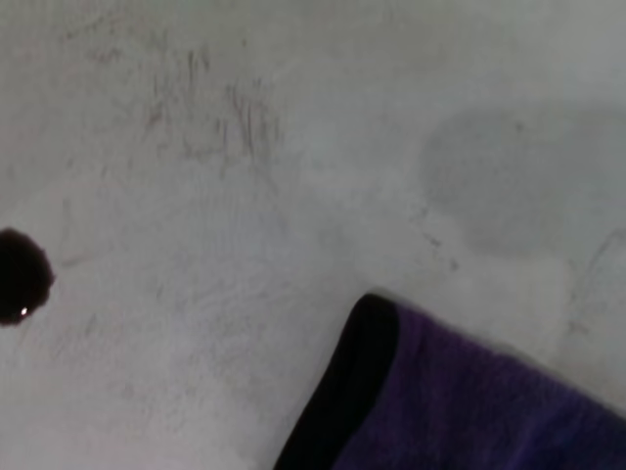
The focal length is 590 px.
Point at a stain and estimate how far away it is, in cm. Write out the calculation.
Pixel: (21, 273)
Edge pixels: (27, 236), (27, 316)
Span in the image = 316 − 236 = 80 px
Real span ≈ 2.5 cm
Distance = focal length × real span ÷ span in the image = 590 × 2.5 ÷ 80 = 18.4 cm
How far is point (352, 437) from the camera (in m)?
0.18
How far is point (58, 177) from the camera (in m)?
0.19
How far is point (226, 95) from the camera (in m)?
0.20
